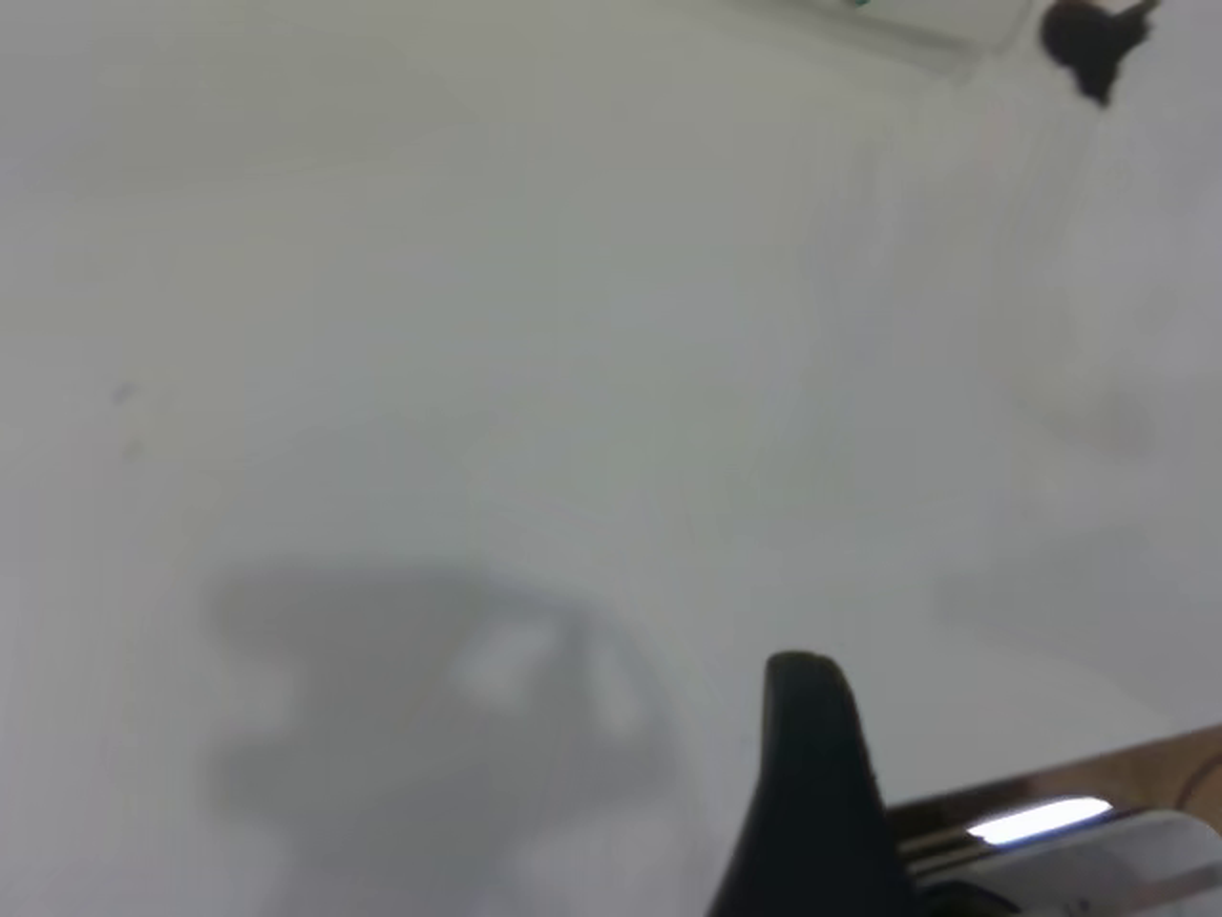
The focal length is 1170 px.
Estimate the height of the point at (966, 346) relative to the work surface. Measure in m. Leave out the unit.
0.000
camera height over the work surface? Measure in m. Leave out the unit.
0.448
